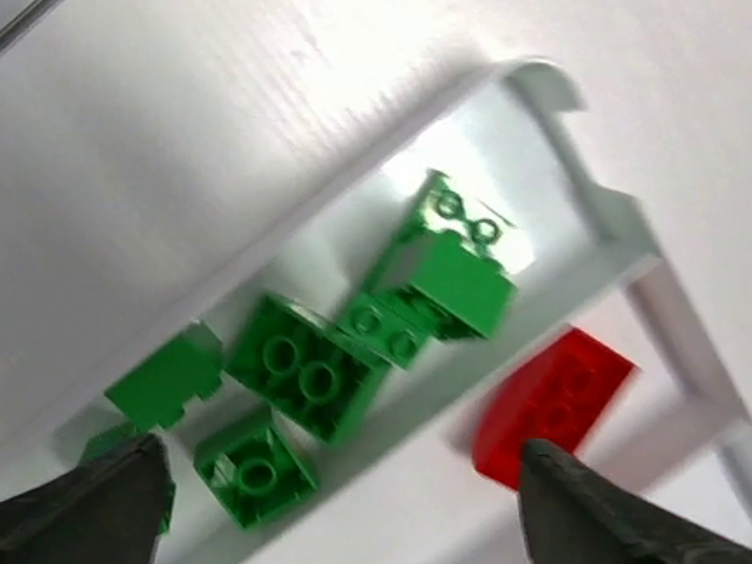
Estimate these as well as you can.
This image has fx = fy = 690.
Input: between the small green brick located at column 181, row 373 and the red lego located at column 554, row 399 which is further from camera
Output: the red lego
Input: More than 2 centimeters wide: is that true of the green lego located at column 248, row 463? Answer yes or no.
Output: yes
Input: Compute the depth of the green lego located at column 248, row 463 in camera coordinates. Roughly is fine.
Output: 24 centimeters
